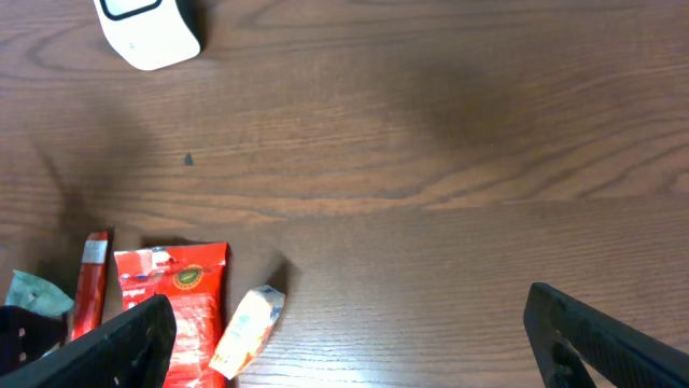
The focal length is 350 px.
Prompt: Farther one, point x=367, y=22 or point x=19, y=316?
Response: point x=367, y=22

Prompt: Is point x=467, y=78 out past 50cm from the camera?
Response: no

Prompt: Which is more close to camera, point x=113, y=97 or point x=332, y=358?
Response: point x=332, y=358

Prompt: Which of these is closer to the viewer: point x=185, y=66 or point x=576, y=231?
Response: point x=576, y=231

Prompt: If you measured straight from point x=576, y=231 to point x=185, y=66 with a ruler, what would you get?
Response: 46cm

Prompt: how far point x=332, y=358 from point x=113, y=97
Response: 40cm

Prompt: Find the distance between point x=367, y=22 and point x=19, y=316.
Response: 44cm

